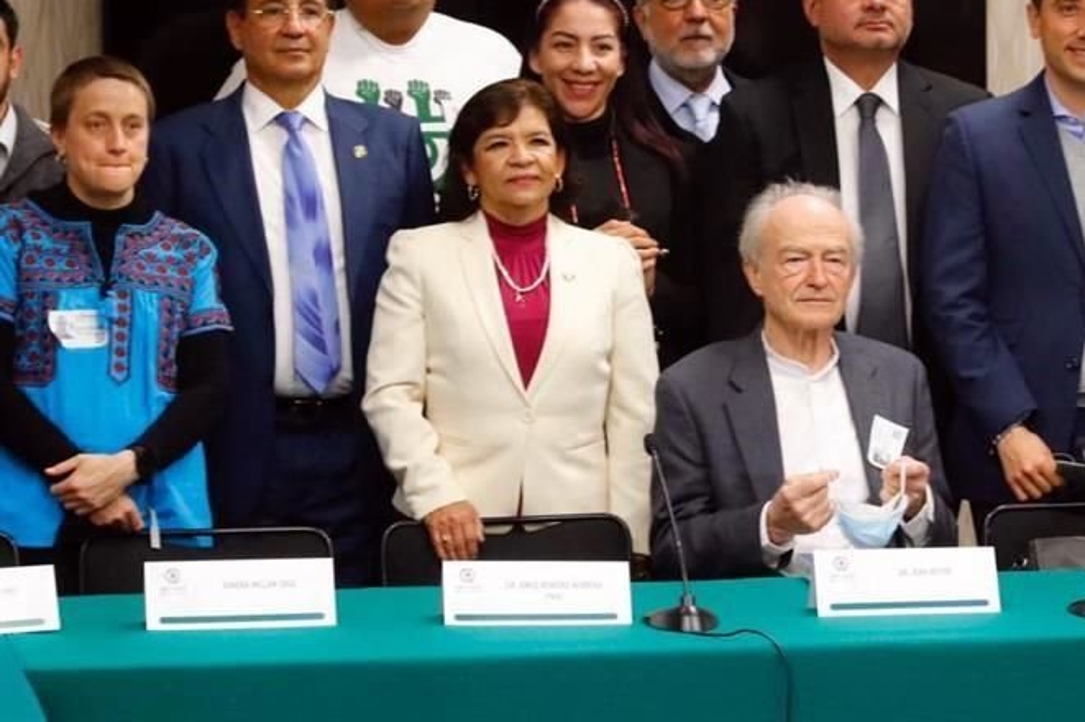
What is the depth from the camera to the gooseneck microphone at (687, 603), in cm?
514.8
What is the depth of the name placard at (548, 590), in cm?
520.3
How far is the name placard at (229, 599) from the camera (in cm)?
514.8
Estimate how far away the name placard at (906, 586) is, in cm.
530.5
